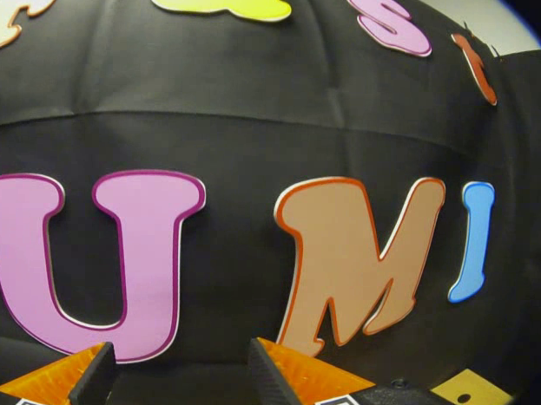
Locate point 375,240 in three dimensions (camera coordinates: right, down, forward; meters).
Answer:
(0.140, 0.053, 0.338)

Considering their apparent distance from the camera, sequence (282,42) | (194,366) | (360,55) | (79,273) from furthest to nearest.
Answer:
1. (360,55)
2. (282,42)
3. (194,366)
4. (79,273)

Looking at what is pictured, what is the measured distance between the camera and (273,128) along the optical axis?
313mm

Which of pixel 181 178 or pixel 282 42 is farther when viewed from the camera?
pixel 282 42

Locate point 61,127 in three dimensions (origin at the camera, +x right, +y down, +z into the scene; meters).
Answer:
(-0.230, -0.104, 0.235)

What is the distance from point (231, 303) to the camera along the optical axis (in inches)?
11.89

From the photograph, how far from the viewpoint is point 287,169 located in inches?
12.32

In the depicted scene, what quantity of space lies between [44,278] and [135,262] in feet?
0.42

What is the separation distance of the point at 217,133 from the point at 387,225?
0.26 metres

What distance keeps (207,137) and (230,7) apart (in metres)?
0.26

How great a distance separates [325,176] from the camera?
328 millimetres

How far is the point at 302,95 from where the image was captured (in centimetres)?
33.4

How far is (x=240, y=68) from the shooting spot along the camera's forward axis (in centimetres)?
31.1

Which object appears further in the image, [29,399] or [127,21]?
[127,21]

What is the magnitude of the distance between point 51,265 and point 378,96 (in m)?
0.52

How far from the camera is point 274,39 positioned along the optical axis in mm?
335

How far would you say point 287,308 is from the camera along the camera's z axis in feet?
0.97

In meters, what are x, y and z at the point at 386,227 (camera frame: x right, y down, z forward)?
(0.164, 0.036, 0.356)

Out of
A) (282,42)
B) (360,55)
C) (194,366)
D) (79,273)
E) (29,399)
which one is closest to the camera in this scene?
(29,399)

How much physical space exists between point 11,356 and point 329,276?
0.48 meters

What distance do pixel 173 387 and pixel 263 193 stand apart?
331 millimetres

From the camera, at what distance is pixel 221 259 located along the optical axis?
29.5cm
